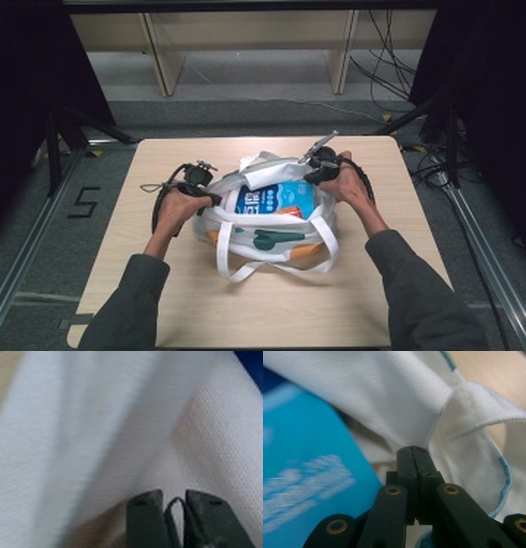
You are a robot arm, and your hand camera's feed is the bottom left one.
Q1. Estimate depth: the spot at pixel (29, 508).
A. 8.9cm B. 25.5cm C. 5.2cm D. 15.0cm
A1. A

Q2. is the white cloth seen at (56, 457) closer than 4.6cm to the camera
A. No B. Yes
A2. A

Q3. How far away from the viewer does the spot at pixel (217, 390) sit?
A. 22.5cm B. 70.4cm C. 39.8cm D. 12.7cm
A3. D

Q4. What's the depth to the spot at pixel (245, 461)?
A. 16.7cm B. 11.9cm C. 8.4cm
A4. B

Q5. Compared with the spot at pixel (251, 352), is the spot at pixel (92, 433) farther from the camera?
A. No B. Yes
A5. A

